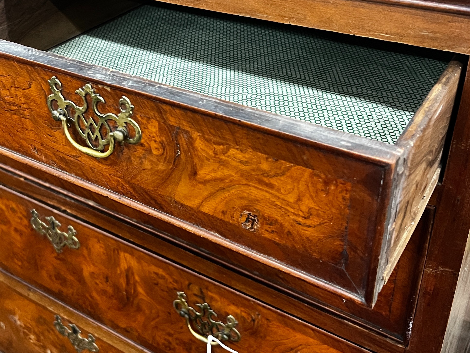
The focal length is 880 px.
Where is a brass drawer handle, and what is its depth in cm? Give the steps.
Position in the image: (93, 123)
Endpoints: (48, 97), (137, 143)
Size in pixels = √((137 − 48)² + (143 − 97)²) = 100 px
Actual size ≈ 8.5 cm
Depth = focal length × actual size / size in pixels = 880 × 8.5 / 100 = 74.8 cm
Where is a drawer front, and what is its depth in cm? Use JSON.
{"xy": [91, 251], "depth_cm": 96.3}
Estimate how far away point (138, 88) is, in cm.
70.4
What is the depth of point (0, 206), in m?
1.043
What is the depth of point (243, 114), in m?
0.658
